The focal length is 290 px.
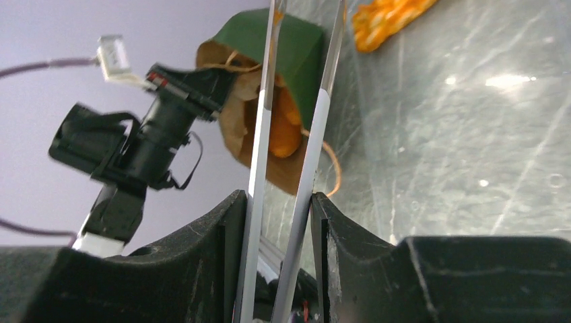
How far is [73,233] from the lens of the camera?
0.676 m

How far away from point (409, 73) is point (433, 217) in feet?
0.596

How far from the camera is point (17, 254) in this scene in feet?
0.109

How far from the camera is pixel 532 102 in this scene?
24.7 centimetres

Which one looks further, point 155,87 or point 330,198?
point 330,198

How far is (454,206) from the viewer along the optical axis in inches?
12.17

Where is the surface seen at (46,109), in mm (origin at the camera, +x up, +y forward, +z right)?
(113, 644, -545)

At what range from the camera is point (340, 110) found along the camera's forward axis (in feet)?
1.668

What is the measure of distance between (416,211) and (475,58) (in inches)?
7.09

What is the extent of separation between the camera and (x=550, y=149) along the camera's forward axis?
23.5 centimetres

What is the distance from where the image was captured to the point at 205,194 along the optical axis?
804mm

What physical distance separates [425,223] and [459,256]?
34.5 centimetres

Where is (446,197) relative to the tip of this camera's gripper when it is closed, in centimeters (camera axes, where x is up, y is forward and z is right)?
(-2.2, 17.0, 17.6)

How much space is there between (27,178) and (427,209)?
79.5cm

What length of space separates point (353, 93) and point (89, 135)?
372mm

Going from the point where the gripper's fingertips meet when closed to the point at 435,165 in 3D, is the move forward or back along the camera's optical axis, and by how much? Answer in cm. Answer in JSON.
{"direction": "forward", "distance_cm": 18.2}

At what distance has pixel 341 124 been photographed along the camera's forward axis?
504 mm

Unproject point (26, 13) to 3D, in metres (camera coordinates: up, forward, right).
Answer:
(0.314, 0.622, -0.567)

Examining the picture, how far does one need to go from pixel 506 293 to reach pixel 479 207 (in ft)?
1.000

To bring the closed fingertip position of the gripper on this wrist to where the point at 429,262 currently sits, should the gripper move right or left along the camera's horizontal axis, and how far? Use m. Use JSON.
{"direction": "right", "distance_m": 0.021}

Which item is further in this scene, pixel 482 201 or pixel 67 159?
pixel 67 159

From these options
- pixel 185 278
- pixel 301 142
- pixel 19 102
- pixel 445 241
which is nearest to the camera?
pixel 445 241

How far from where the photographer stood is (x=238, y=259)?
0.120 metres

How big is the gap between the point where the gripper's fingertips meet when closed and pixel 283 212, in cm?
57.6

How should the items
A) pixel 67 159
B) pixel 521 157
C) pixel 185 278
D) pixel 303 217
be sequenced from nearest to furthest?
1. pixel 185 278
2. pixel 303 217
3. pixel 521 157
4. pixel 67 159

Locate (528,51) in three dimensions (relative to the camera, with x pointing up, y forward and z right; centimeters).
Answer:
(9.4, 25.1, 20.7)

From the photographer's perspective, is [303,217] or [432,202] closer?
[303,217]
